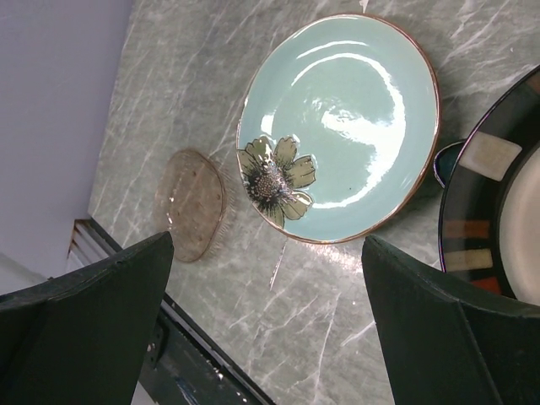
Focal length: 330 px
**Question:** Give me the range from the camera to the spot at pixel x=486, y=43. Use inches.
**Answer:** 9.8 inches.

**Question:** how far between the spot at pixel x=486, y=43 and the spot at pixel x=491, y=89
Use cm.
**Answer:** 3.7 centimetres.

